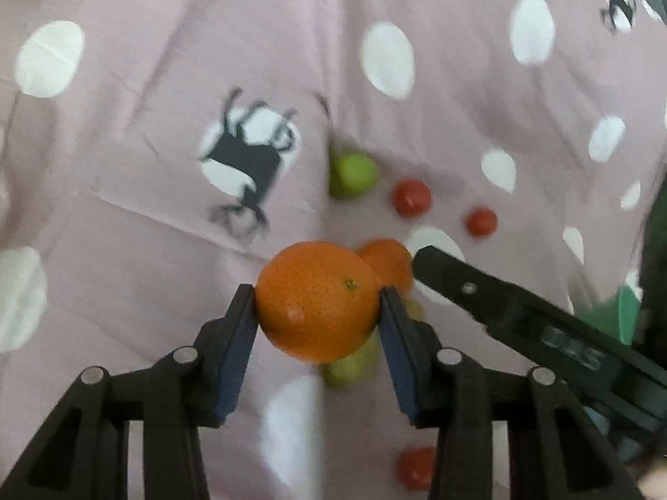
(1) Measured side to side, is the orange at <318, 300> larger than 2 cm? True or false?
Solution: True.
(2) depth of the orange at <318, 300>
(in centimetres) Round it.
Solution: Approximately 10 cm.
